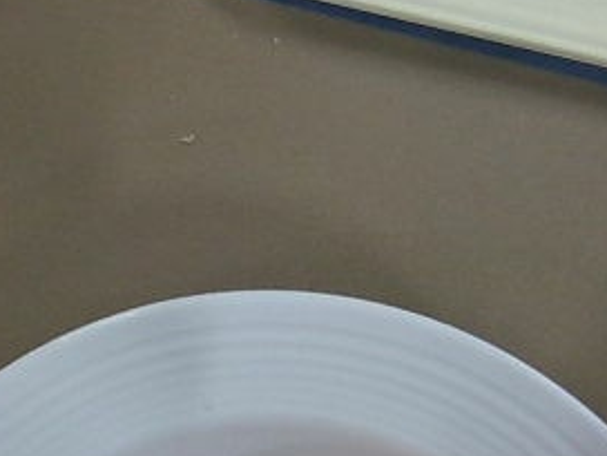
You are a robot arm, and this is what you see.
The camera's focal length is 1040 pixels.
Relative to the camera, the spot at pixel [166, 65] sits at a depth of 27.9 cm.
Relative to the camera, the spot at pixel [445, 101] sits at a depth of 29.7 cm.
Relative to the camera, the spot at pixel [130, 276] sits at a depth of 27.5 cm.
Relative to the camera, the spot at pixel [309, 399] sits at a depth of 25.3 cm.
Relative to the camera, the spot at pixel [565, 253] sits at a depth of 30.4 cm.
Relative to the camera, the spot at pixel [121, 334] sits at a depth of 24.2 cm.
